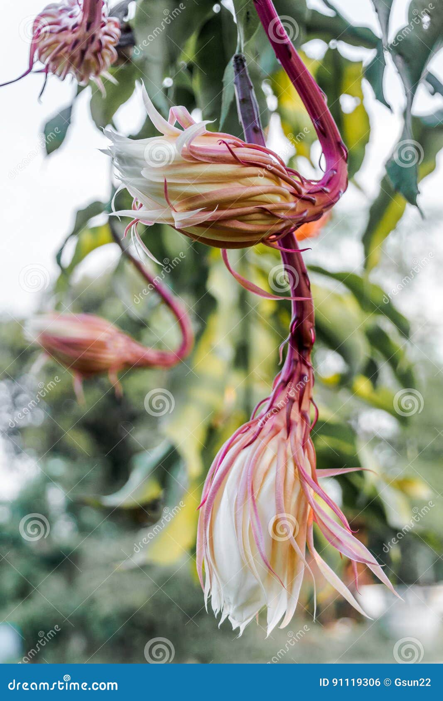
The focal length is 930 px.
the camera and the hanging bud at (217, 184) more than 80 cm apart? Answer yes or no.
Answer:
No.
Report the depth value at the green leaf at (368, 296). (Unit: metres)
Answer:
0.674 m.
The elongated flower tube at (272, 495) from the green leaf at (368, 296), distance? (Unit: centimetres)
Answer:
30.6 cm.
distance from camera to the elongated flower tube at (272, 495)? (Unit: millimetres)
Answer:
398 mm.
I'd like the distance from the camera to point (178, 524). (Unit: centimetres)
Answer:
70.6 cm.
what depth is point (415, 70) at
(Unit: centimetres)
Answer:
48.1 cm.
